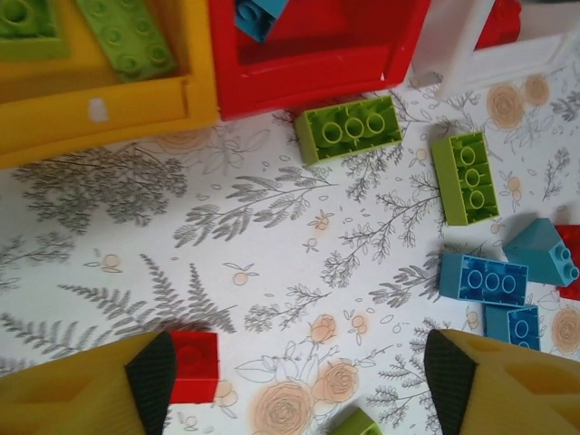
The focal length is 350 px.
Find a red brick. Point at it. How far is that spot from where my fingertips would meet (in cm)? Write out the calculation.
Where the fingertips would meet: pixel (299, 347), depth: about 9.4 cm
Red brick: pixel (195, 365), depth: about 18.2 cm
Ahead = object depth - fingertip depth = 18.2 - 9.4 = 8.8 cm
Right of the fingertips: about -5.2 cm
Down from the fingertips: about 4.2 cm
Straight-line distance = sqrt(ahead^2 + right^2 + down^2) = sqrt(8.8^2 + (-5.2)^2 + 4.2^2) = 11.1 cm
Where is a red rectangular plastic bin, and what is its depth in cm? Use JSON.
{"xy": [317, 77], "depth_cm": 19.6}
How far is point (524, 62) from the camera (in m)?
0.250
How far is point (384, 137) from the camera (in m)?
0.235
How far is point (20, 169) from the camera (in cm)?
18.4
